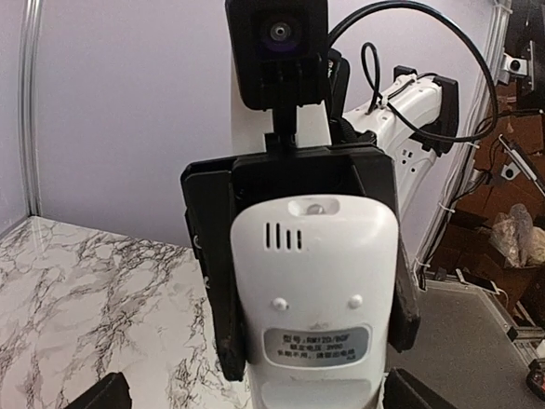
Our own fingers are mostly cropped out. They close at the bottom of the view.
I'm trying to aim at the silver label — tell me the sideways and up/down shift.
Right 0.9 cm, up 2.8 cm
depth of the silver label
7.6 cm
